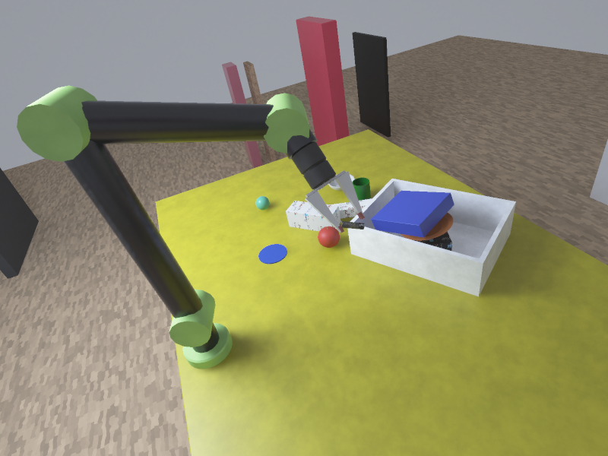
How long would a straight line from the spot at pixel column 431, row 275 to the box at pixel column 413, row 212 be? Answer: approx. 19.1 centimeters
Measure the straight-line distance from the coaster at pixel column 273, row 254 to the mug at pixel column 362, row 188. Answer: approx. 42.2 centimeters
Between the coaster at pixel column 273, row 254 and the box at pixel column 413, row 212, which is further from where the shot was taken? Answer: the coaster
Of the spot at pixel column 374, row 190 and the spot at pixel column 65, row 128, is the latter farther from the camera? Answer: no
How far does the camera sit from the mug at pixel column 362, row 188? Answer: approx. 142.7 centimeters
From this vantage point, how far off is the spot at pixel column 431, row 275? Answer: approx. 107.3 centimeters
